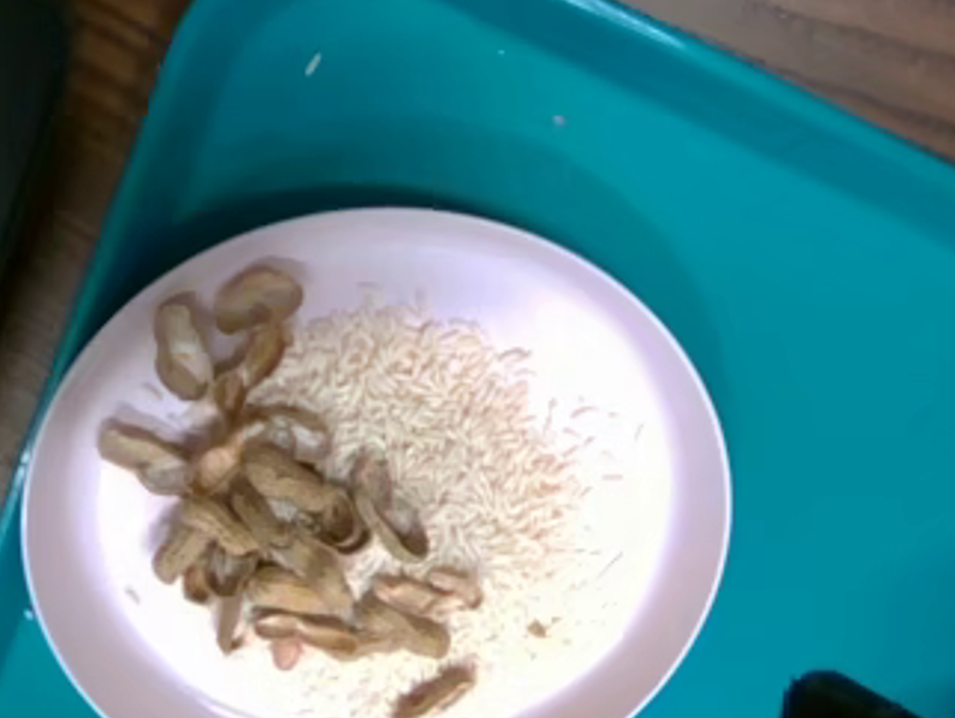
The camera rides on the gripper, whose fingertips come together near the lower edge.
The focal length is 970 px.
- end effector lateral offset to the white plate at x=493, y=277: right: 0.038 metres
